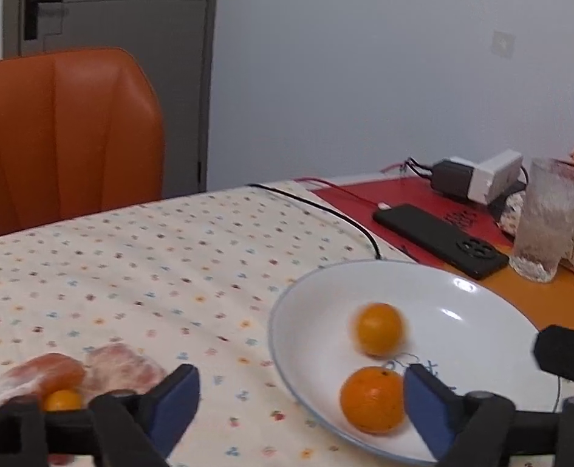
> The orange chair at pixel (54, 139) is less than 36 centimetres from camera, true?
No
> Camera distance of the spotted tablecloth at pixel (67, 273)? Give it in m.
Looks like 0.388 metres.
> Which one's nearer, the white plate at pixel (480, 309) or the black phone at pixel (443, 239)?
The white plate is the nearer one.
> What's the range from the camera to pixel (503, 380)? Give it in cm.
Roughly 29.2 centimetres from the viewpoint.
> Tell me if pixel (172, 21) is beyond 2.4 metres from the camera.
No
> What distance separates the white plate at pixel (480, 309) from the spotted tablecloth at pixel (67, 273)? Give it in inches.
I'd say 14.6 inches.
